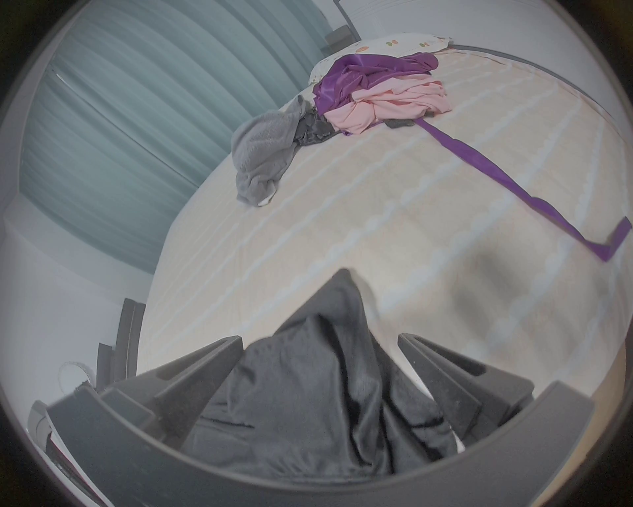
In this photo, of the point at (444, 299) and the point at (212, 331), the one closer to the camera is the point at (444, 299).
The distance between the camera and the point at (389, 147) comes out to 22.1 cm.
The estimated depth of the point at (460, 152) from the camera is 15.1 cm.
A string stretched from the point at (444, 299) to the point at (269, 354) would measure 17.5 cm.
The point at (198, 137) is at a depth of 102.3 cm.
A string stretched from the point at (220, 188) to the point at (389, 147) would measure 65.4 cm.
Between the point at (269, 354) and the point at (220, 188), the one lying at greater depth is the point at (220, 188).
